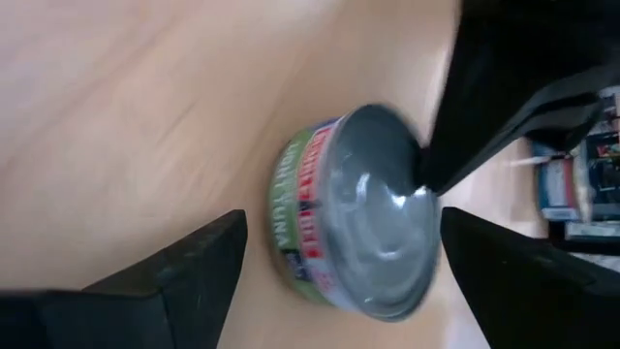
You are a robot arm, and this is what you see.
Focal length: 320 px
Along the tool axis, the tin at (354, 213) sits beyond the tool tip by 0.4 in.
